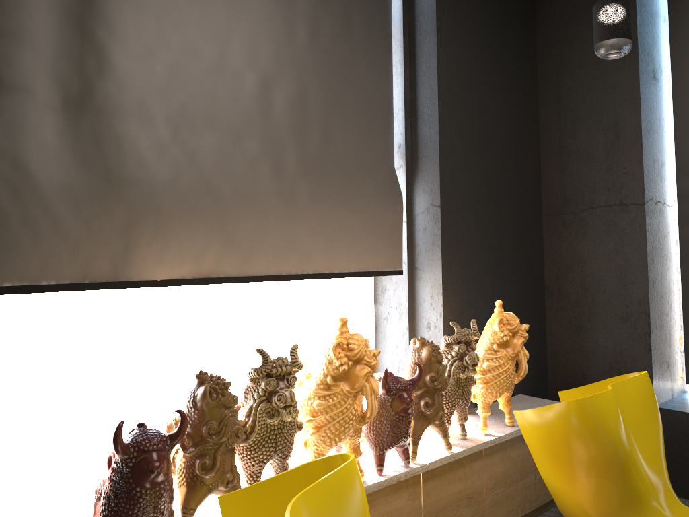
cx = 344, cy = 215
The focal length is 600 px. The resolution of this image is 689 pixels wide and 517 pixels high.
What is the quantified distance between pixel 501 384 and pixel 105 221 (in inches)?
77.9

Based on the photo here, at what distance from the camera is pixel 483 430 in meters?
2.93

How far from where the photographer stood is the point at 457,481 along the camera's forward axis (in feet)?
8.95

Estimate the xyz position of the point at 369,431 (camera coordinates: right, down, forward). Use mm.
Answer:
(103, 885, 2434)

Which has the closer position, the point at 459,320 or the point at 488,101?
the point at 459,320

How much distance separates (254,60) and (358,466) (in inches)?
73.6

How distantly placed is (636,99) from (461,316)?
1.73 m

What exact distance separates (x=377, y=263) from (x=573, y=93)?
6.06 ft

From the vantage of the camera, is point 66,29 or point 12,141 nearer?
point 12,141

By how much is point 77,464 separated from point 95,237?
972 millimetres

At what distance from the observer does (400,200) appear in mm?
3466

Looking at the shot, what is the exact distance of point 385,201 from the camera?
3.39 m

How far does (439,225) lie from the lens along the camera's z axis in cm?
338

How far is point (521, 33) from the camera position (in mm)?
4067

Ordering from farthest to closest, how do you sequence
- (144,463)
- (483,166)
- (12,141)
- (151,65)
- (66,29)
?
1. (483,166)
2. (151,65)
3. (66,29)
4. (12,141)
5. (144,463)

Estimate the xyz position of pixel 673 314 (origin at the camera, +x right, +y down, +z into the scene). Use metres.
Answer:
(2.10, 0.64, 3.81)

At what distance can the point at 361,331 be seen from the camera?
375 centimetres

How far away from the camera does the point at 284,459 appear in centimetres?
212

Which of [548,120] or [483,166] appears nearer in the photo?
[483,166]

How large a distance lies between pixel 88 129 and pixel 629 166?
3.09 m

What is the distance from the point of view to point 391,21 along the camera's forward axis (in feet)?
11.8

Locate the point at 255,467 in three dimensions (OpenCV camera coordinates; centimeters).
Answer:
(-31, 87, 207)

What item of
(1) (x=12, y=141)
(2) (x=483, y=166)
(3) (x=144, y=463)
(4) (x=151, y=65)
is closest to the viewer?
(3) (x=144, y=463)
